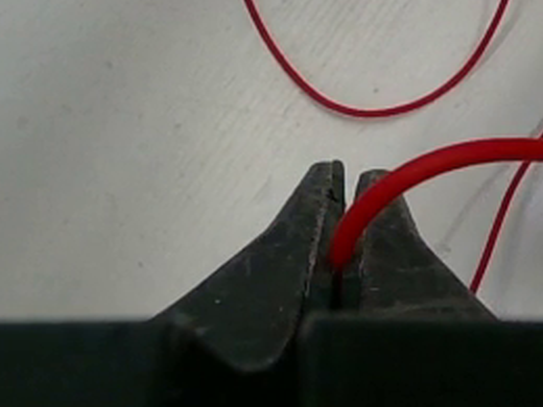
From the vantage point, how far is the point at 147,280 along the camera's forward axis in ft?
1.124

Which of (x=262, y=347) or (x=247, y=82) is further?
(x=247, y=82)

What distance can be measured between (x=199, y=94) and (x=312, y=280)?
25.7 cm

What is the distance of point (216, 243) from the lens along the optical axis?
342 millimetres

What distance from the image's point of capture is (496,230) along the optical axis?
334mm

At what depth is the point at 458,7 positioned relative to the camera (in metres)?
0.339

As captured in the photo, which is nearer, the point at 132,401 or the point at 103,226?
the point at 132,401

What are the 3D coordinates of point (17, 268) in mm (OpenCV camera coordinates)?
(-99, 24, 346)

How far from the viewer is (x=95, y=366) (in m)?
0.037

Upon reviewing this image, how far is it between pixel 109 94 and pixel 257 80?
6.1 centimetres

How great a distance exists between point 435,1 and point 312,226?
25.1 cm

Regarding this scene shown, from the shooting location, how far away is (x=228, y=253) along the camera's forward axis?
34.1 cm

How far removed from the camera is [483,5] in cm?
33.8

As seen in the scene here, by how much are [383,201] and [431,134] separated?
0.732ft

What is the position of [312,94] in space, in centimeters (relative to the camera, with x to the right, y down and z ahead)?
(1.7, -4.5, 33.6)

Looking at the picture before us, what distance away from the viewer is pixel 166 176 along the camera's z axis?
0.344 metres

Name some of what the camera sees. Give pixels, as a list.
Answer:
- cable [527,145]

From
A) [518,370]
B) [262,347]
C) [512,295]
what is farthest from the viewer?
[512,295]
